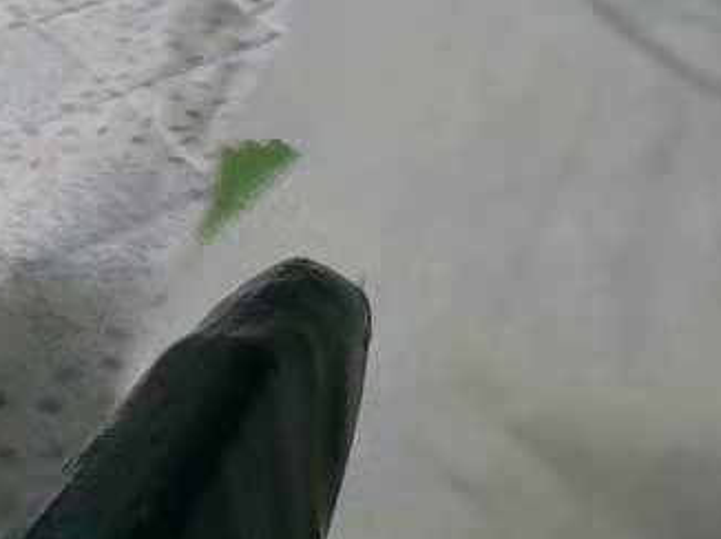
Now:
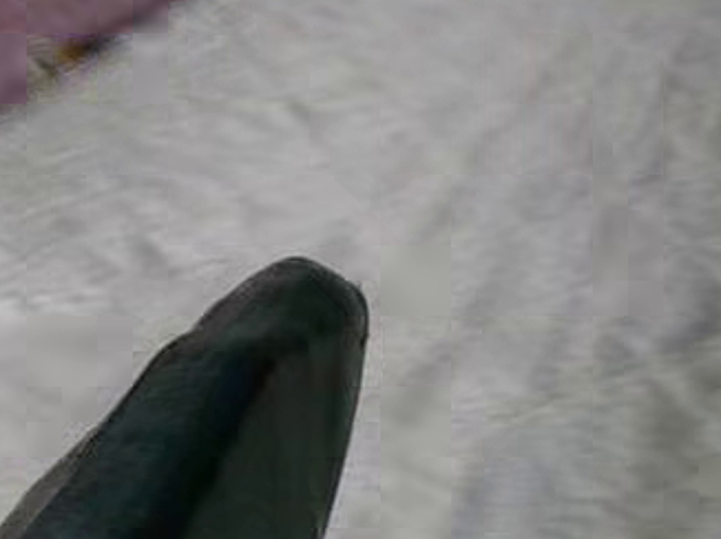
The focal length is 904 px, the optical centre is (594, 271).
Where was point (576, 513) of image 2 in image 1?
[92, 88]
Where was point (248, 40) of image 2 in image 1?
out of view
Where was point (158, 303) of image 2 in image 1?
out of view
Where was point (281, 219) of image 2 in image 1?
out of view
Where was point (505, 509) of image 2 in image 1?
[6, 94]
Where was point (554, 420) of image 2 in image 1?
[75, 23]
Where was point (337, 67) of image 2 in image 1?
out of view
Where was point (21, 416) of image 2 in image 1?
out of view
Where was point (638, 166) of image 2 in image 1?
out of view
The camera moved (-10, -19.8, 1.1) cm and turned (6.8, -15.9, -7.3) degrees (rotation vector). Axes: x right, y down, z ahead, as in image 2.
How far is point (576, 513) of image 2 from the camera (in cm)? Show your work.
Same point in image 1: (92, 88)
Lens distortion: small
Without the rotation = (92, 88) rotated by (-6.8, 15.9, 7.3) degrees = (405, 170)
Disparity in y = 170 − 513 = -343 px
Pixels from centre = 170 − 271 = -101 px
Depth = (focal length × move down − pixels from centre × move ahead) ÷ disparity = (904 × (-19.8) − (-101) × 1.1) ÷ (-343) = (-17899.2 − (-111.1)) ÷ (-343) = -17788.1 ÷ (-343) = 51.9 cm
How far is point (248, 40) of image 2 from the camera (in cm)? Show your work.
Same point in image 1: out of view, so can't triangulate
Estimated depth ≈ 113.7 cm
